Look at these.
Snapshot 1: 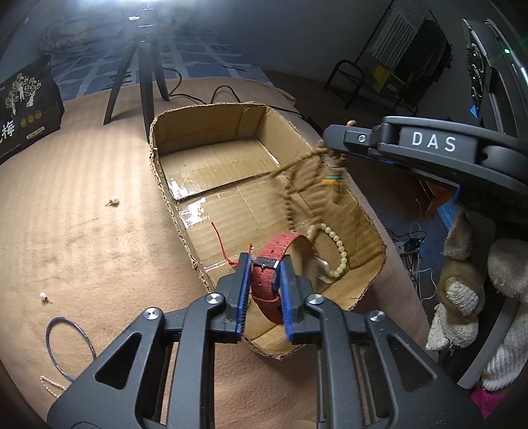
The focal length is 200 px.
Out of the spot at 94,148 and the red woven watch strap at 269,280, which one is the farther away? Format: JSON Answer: {"value": "spot at 94,148"}
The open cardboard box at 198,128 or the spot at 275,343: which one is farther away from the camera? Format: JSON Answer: {"value": "open cardboard box at 198,128"}
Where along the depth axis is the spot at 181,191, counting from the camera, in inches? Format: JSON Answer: {"value_in": 8.2}
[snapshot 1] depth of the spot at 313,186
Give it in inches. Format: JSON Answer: {"value_in": 9.6}
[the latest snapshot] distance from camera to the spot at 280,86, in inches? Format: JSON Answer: {"value_in": 49.5}
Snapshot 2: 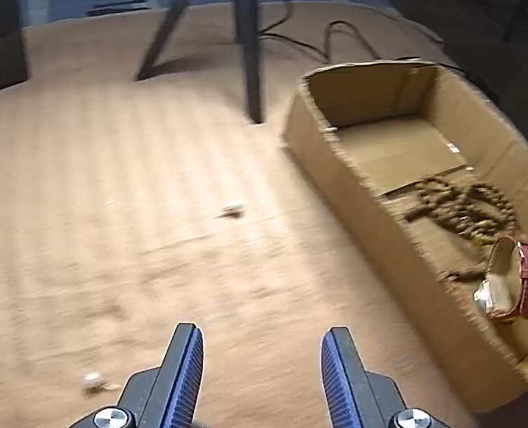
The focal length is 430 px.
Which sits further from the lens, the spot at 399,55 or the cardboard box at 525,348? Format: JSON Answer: {"value": "spot at 399,55"}
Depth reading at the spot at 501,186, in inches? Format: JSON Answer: {"value_in": 13.0}
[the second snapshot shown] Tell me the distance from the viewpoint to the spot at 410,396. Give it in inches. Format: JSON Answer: {"value_in": 8.9}
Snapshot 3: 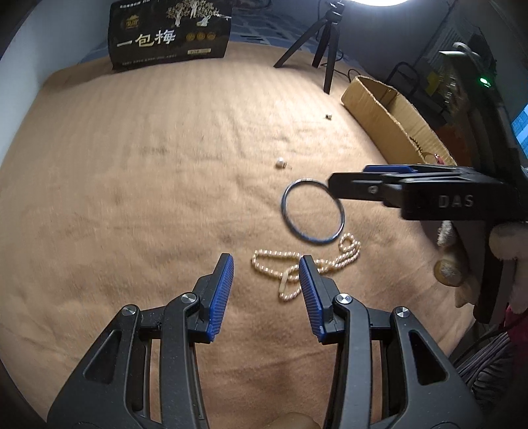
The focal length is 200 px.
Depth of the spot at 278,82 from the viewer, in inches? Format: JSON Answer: {"value_in": 12.0}
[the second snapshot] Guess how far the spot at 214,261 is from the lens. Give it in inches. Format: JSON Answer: {"value_in": 10.4}
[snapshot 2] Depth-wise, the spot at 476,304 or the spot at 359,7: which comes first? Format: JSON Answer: {"value": "spot at 476,304"}
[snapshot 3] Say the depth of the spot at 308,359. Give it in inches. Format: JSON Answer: {"value_in": 5.1}
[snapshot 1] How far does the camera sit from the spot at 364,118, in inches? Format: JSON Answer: {"value_in": 57.4}
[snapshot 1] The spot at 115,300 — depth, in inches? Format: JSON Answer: {"value_in": 5.2}
